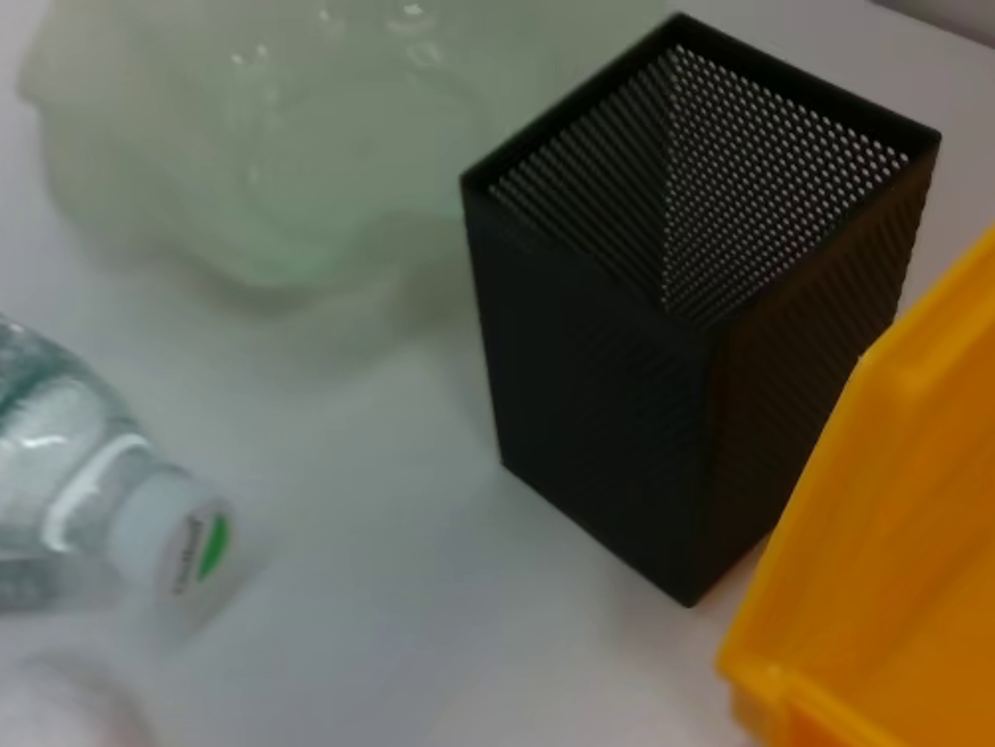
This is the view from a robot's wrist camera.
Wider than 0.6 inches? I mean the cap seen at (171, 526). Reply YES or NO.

YES

